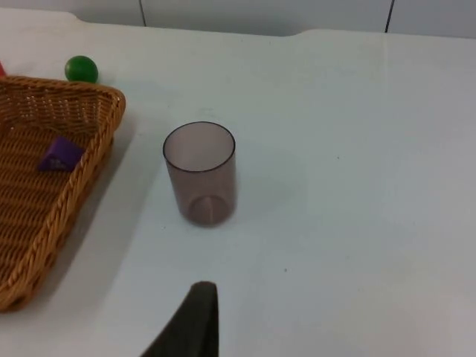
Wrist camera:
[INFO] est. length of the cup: 106 mm
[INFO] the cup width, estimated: 63 mm
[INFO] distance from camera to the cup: 466 mm
